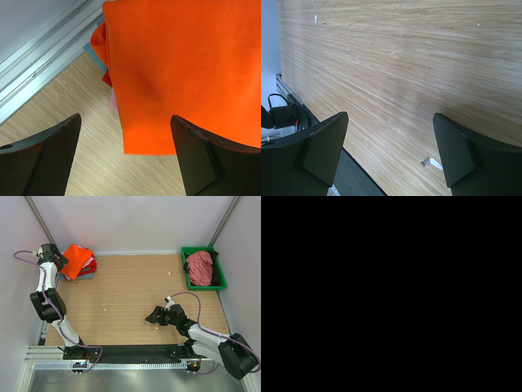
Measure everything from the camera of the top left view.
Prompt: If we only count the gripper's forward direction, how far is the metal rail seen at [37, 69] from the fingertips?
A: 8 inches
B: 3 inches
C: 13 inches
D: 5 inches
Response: D: 5 inches

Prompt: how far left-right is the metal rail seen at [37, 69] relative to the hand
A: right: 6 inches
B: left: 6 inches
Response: B: left: 6 inches

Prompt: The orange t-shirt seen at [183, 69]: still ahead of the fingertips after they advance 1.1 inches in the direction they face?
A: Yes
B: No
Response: A: Yes

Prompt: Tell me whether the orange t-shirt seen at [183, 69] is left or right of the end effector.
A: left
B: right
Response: B: right

